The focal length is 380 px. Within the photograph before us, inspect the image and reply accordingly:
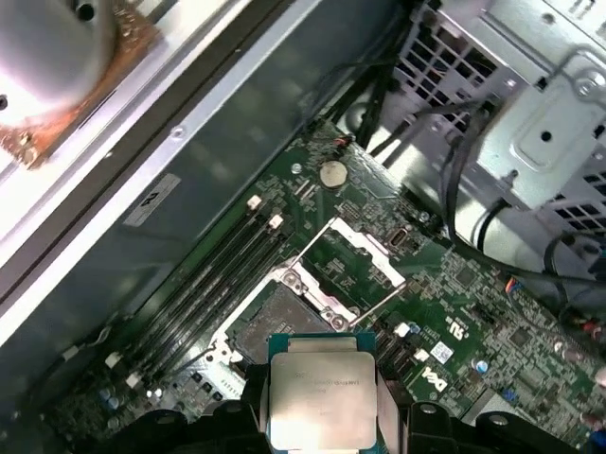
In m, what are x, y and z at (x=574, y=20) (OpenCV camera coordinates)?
(0.149, -0.115, 0.203)

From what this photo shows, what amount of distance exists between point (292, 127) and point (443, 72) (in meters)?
0.11

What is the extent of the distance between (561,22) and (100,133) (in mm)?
326

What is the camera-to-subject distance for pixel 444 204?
23.7 cm

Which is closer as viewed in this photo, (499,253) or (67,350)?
(67,350)

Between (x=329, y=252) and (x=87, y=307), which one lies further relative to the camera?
(x=329, y=252)

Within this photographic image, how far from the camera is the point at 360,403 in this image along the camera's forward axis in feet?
0.49

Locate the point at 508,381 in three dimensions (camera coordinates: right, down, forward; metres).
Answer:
(0.150, 0.109, 0.269)

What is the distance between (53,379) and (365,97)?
29.5 cm

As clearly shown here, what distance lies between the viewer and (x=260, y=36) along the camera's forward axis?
13.2cm

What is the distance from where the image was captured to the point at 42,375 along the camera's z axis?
0.22m

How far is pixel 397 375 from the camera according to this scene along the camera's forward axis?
0.14 metres

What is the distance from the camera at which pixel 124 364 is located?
258mm

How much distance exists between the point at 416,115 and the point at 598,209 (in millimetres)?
140

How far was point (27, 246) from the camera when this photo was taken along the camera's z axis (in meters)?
0.13

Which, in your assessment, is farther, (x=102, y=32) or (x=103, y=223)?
(x=102, y=32)

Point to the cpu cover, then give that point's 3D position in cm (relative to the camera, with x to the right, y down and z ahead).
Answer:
(355, 258), at (4.0, 2.0, 27.6)

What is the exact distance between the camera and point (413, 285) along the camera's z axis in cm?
27.2
